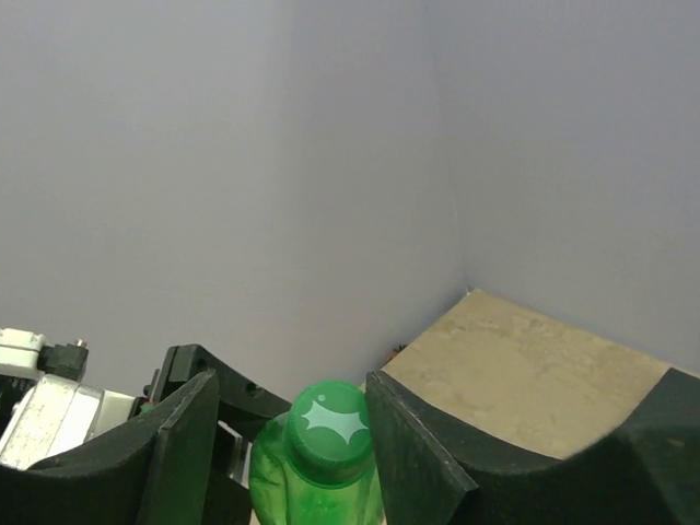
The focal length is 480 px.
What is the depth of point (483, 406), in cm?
74.9
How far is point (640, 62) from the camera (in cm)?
54.8
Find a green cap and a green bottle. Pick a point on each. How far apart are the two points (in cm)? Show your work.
Green cap: pixel (327, 438), depth ≈ 14.1 cm
Green bottle: pixel (315, 487), depth ≈ 14.9 cm
Difference across the image ≈ 1.9 cm
Depth difference = 14.9 − 14.1 = 0.8 cm
Total distance = √(difference across the image² + depth difference²) = √(1.9² + 0.8²) = 2.1 cm
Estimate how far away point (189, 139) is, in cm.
59.9
